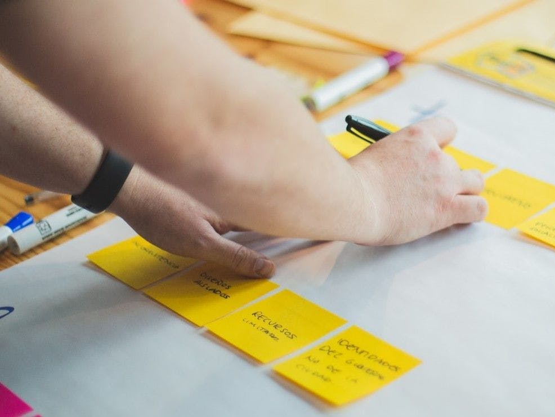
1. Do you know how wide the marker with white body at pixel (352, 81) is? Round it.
2 centimeters.
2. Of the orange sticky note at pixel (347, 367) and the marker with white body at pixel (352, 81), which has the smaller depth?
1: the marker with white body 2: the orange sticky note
2
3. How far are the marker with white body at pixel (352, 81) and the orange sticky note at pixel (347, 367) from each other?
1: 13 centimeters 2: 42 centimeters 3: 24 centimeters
2
